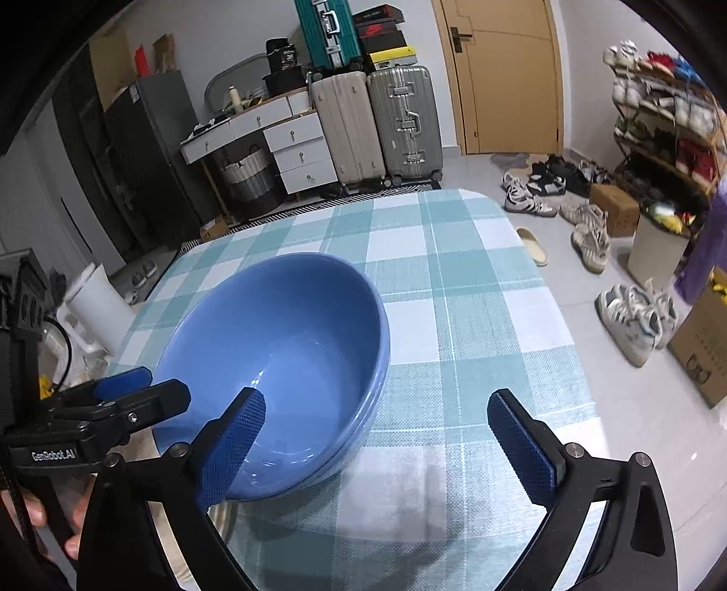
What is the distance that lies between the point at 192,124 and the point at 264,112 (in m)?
0.951

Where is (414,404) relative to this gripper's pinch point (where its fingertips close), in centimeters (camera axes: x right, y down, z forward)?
(3.2, 4.1, 9.8)

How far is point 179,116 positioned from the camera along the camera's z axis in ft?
4.620

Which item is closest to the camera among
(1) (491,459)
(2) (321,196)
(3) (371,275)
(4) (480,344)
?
(1) (491,459)

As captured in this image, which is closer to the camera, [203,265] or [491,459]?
[491,459]

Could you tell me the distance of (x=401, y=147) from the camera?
1511 millimetres

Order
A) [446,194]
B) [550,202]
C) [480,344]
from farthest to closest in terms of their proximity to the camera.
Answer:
[550,202], [446,194], [480,344]

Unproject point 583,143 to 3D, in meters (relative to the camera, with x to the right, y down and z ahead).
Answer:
(1.805, -1.475, 1.572)

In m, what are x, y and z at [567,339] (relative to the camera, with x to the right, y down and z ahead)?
(0.190, 0.027, 0.229)

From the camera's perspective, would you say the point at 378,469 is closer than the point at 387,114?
Yes

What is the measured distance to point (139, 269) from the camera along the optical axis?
1.910 metres

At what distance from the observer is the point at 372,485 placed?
0.186m

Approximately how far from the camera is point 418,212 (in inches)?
17.34

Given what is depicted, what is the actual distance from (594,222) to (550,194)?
1.401ft

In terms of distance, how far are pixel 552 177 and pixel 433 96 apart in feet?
2.849

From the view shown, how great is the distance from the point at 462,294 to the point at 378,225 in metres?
0.203

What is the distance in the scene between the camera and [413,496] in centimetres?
17.4

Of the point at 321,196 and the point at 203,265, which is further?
the point at 321,196

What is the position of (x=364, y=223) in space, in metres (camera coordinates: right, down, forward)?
(-0.019, -0.149, 0.449)

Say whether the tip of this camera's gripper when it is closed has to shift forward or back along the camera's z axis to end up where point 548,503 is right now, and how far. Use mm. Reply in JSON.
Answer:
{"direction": "back", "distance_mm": 71}

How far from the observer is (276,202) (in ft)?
6.207

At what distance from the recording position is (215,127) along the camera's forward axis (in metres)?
1.335

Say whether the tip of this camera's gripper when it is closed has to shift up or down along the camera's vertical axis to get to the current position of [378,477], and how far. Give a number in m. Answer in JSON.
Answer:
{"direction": "down", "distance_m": 0.092}

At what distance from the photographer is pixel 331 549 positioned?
0.153m

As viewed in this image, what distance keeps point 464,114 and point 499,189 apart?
87.8 centimetres

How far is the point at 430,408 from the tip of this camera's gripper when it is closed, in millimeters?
111
